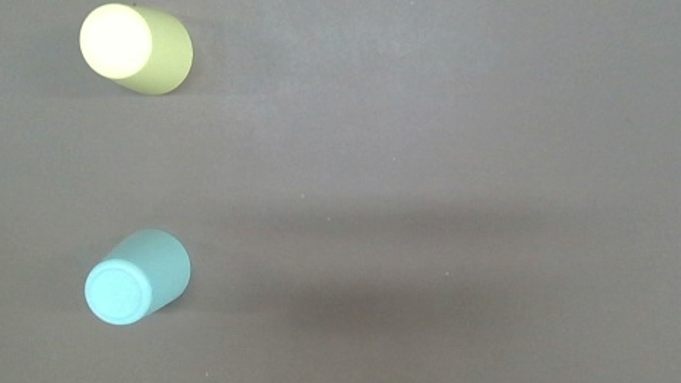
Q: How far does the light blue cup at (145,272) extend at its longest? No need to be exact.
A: 10 cm
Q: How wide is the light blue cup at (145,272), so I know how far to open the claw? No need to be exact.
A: 6 cm
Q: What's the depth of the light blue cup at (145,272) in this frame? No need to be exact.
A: 47 cm
